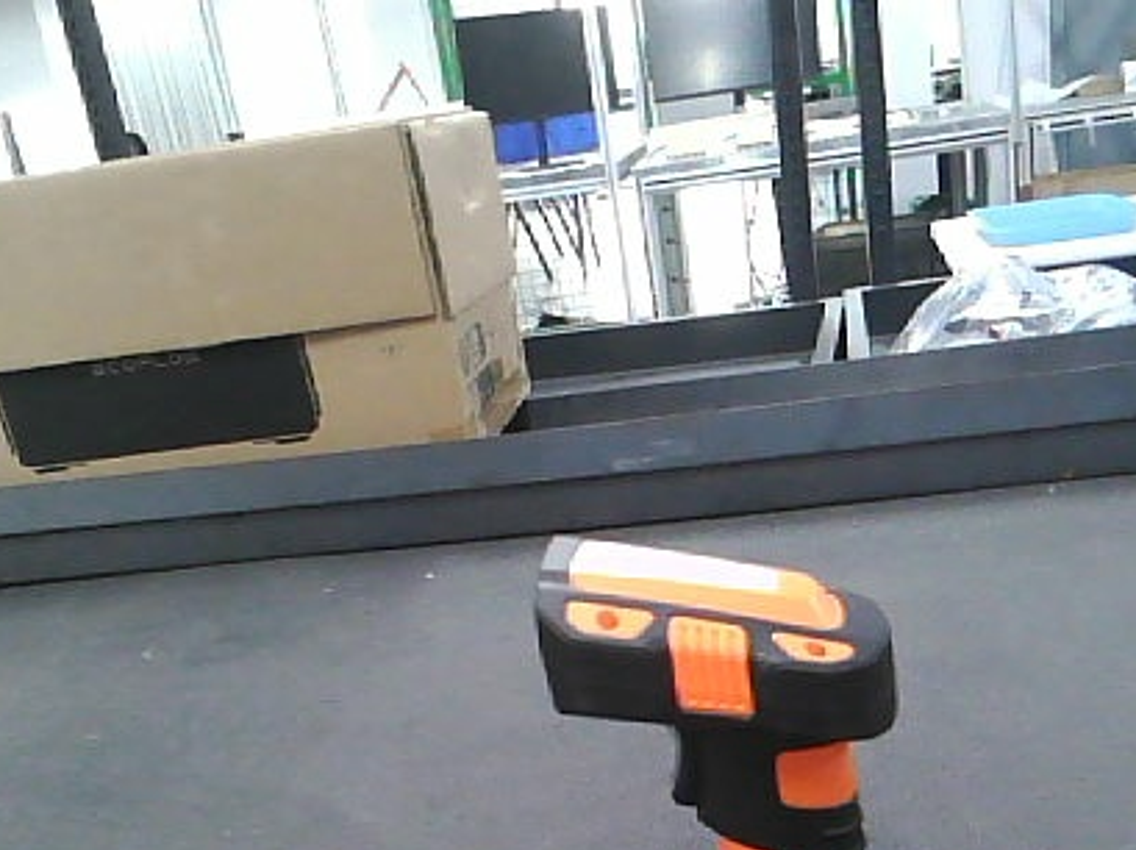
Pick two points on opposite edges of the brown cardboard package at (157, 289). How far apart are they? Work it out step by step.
Real size: about 22.5 cm
Endpoints: (137, 159), (184, 464)
Size in pixels = sqrt((184 - 137)^2 + (464 - 159)^2) = 309 px
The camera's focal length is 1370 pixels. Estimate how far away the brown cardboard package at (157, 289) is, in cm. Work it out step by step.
Depth = focal length * real size / size in pixels = 1370 * 22.5 / 309 = 99.8 cm
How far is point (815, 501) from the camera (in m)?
0.989
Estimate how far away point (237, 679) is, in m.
0.850
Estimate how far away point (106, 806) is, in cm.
71.1
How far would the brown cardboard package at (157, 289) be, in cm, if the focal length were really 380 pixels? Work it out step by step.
Depth = focal length * real size / size in pixels = 380 * 22.5 / 309 = 27.7 cm
